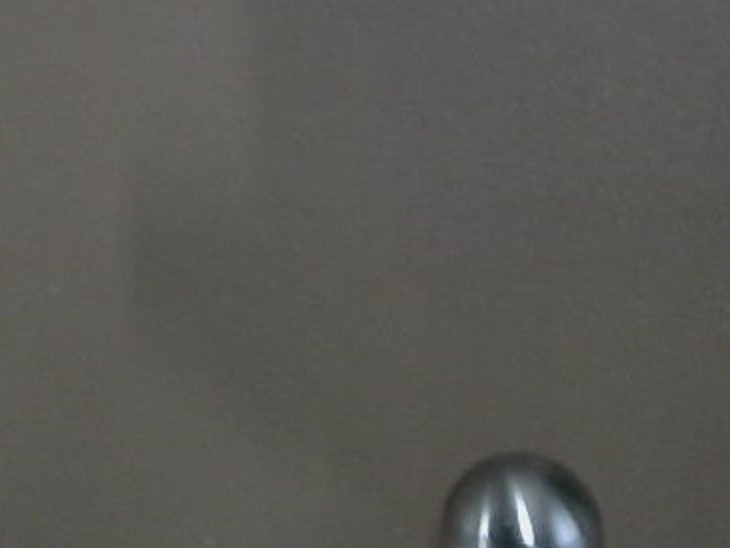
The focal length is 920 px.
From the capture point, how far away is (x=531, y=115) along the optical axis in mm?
183

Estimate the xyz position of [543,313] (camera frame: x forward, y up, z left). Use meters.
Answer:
(0.185, -0.008, -0.036)

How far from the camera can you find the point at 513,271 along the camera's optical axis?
18.6 cm

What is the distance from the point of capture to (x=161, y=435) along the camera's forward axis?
0.203 metres

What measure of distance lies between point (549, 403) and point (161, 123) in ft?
0.327

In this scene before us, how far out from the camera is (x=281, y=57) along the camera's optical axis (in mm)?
193

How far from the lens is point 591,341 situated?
184mm

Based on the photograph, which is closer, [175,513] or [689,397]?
[689,397]

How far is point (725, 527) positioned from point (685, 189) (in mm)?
67

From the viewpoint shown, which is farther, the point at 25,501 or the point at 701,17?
the point at 25,501

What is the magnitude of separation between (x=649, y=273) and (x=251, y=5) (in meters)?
0.099

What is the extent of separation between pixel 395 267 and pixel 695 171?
0.063 metres

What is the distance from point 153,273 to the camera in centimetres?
20.1

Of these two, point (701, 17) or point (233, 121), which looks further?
point (233, 121)

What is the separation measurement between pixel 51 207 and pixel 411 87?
8.2 centimetres

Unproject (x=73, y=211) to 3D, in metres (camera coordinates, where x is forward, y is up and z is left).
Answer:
(0.203, 0.014, 0.062)

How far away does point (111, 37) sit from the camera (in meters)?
0.200

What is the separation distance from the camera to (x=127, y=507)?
0.673 ft

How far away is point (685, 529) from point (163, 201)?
0.412 feet

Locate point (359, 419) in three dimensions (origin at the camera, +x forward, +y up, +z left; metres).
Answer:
(0.194, -0.030, 0.001)

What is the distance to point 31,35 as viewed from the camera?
0.666ft
